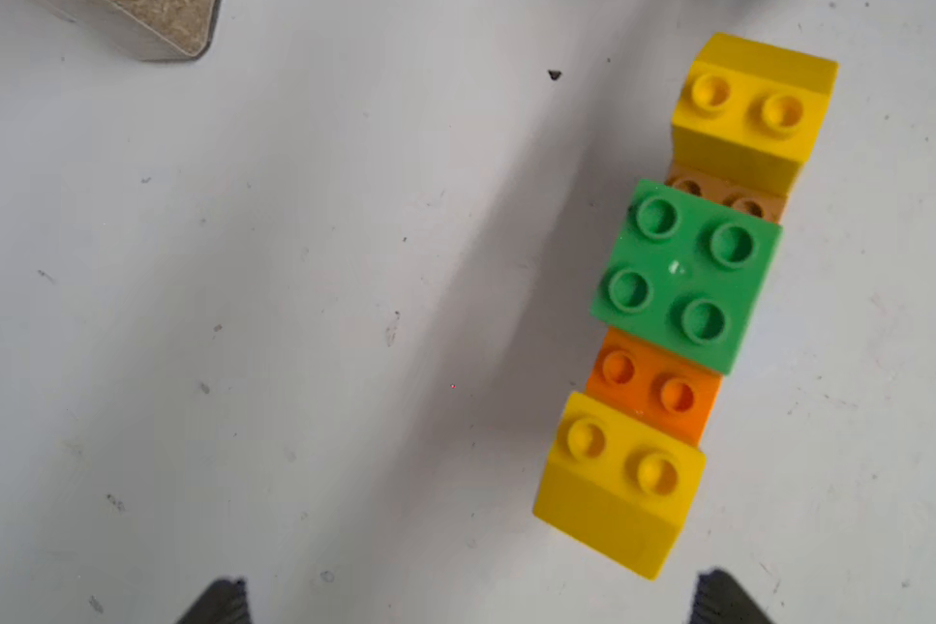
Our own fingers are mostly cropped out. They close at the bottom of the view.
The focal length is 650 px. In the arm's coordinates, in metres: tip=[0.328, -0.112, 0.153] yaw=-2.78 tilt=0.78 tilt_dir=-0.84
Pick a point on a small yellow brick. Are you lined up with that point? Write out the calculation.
Small yellow brick: at (621, 478)
Spot straight below the gripper: (551, 531)
Gap right in the image: about 0.018 m
Gap up in the image: about 0.013 m
Image right, in the arm's axes = (cos(yaw), sin(yaw)) = (cos(-2.78), sin(-2.78)) = (-0.935, -0.354)
Image up, in the arm's axes = (-sin(yaw), cos(yaw)) = (0.354, -0.935)
Move = gap right * image right + gap up * image up = 0.018 * (-0.935, -0.354) + 0.013 * (0.354, -0.935) = (-0.012, -0.019) m
Goal = tip + move = (0.328, -0.112) + (-0.012, -0.019) = (0.316, -0.131) m
Distance to move = sqrt((-0.012)^2 + (-0.019)^2) = 0.022 m
Lined up (within 0.02 m)? 0.022 >= 0.02, so no
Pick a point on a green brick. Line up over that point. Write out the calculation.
Green brick: at (692, 256)
Spot straight below the gripper: (551, 531)
Gap right in the image: about 0.036 m
Gap up in the image: about 0.056 m
Image right, in the arm's axes = (cos(yaw), sin(yaw)) = (cos(-2.78), sin(-2.78)) = (-0.935, -0.354)
Image up, in the arm's axes = (-sin(yaw), cos(yaw)) = (0.354, -0.935)
Move = gap right * image right + gap up * image up = 0.036 * (-0.935, -0.354) + 0.056 * (0.354, -0.935) = (-0.014, -0.065) m
Goal = tip + move = (0.328, -0.112) + (-0.014, -0.065) = (0.314, -0.177) m
Distance to move = sqrt((-0.014)^2 + (-0.065)^2) = 0.066 m
Lined up before moving (within 0.02 m)? 0.066 >= 0.02, so no
